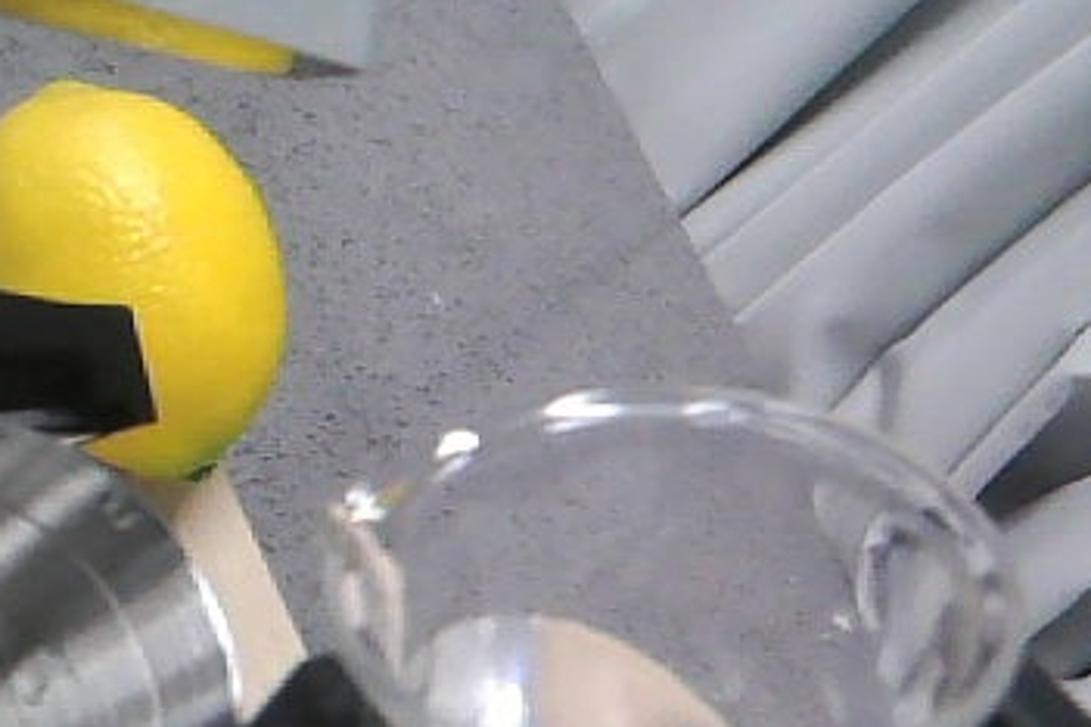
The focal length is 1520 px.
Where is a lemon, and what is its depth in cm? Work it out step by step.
Location: (101, 197)
Opposite edges: (14, 105), (250, 418)
Apparent span = sqrt((250 - 14)^2 + (418 - 105)^2) = 392 px
Actual span: about 8.1 cm
Distance = focal length * actual span / apparent span = 1520 * 8.1 / 392 = 31.4 cm
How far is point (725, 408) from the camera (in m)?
0.130
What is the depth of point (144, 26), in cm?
13.1
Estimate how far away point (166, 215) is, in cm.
31.4
